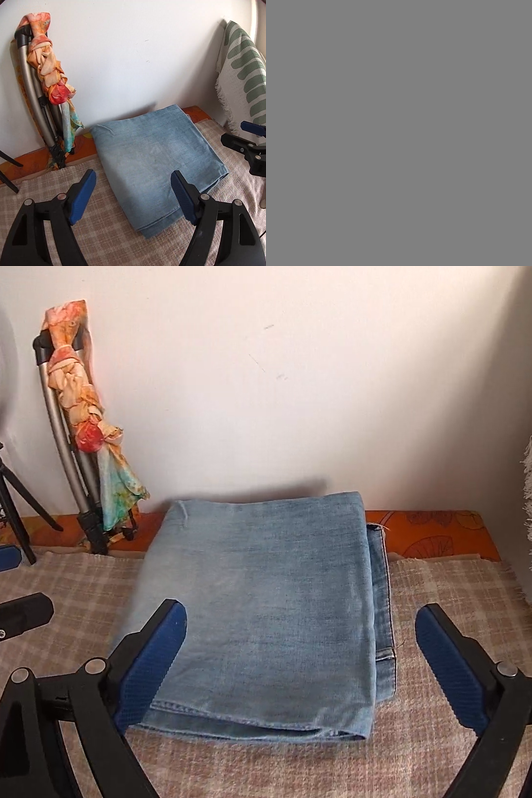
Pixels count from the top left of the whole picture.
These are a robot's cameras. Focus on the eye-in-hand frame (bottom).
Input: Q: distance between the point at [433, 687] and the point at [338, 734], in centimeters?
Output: 10.0 centimeters
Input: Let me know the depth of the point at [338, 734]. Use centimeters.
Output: 17.5 centimeters
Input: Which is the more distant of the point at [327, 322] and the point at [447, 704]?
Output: The point at [327, 322]
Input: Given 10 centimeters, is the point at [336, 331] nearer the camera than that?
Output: No
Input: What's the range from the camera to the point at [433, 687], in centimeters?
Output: 20.7 centimeters
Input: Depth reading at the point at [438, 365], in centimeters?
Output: 23.9 centimeters
